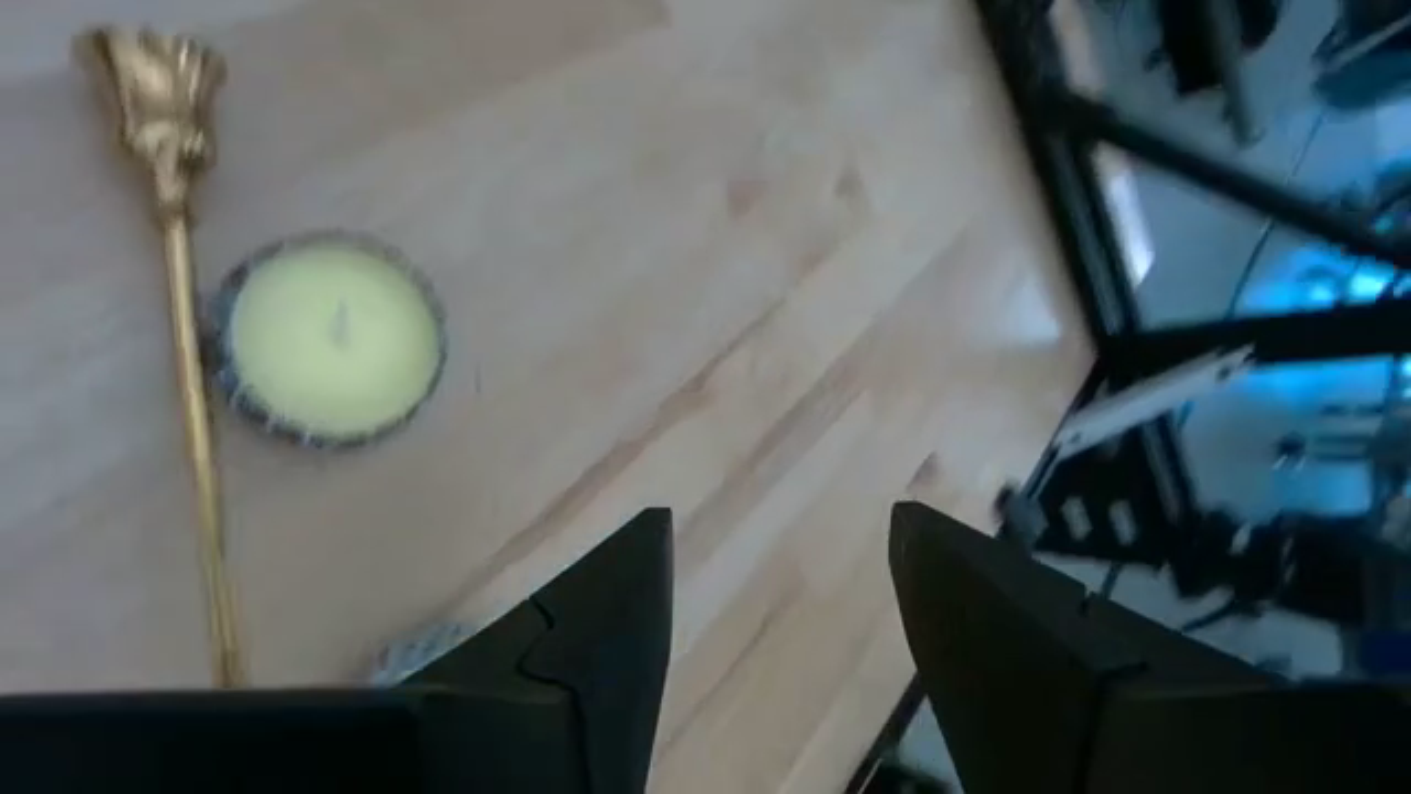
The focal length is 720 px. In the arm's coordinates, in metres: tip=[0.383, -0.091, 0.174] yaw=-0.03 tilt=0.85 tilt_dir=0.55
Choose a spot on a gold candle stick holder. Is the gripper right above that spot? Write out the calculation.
Gold candle stick holder: pixel (159, 73)
Going straight down, the gripper lands at: (383, 491)
Error right in the image ≈ -0.066 m
Error up in the image ≈ 0.110 m
Image right, in the arm's axes = (cos(yaw), sin(yaw)) = (cos(-0.03), sin(-0.03)) = (1.000, -0.030)
Image up, in the arm's axes = (-sin(yaw), cos(yaw)) = (0.030, 1.000)
Move = error right × image right + error up × image up = -0.066 × (1.000, -0.030) + 0.110 × (0.030, 1.000) = (-0.063, 0.112) m
New position = tip + move = (0.383, -0.091) + (-0.063, 0.112) = (0.320, 0.021) m
Distance to move = √((-0.063)² + 0.112²) = 0.129 m
Lined up (within 0.02 m)? 0.129 ≥ 0.02, so no
